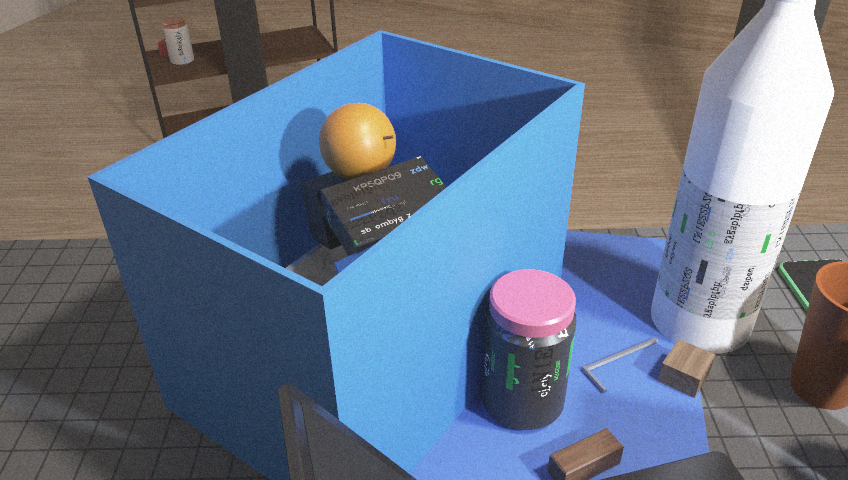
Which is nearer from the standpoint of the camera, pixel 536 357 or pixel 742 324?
pixel 536 357

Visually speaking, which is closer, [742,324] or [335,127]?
[335,127]

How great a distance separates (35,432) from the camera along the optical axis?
58.4 centimetres

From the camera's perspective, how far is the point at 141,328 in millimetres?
544

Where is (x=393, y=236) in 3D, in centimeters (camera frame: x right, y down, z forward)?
(-1.7, -0.2, 41.2)

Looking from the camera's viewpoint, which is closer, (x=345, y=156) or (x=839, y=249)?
(x=345, y=156)

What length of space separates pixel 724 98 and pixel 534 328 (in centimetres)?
21.0

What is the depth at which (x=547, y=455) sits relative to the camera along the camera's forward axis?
0.56 meters

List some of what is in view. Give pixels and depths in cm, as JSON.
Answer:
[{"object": "hex key", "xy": [611, 359], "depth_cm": 63.0}]

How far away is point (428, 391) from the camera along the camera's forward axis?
1.717 ft

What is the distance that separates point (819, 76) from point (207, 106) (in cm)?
240.0

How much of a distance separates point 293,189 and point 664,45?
2.73m

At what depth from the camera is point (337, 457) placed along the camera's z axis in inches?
15.27

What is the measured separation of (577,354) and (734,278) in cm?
14.3

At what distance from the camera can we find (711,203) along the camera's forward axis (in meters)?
0.56

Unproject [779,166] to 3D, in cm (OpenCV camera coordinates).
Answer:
(25.3, -5.2, 52.6)

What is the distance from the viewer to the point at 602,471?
542 mm

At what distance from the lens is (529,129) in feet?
1.68
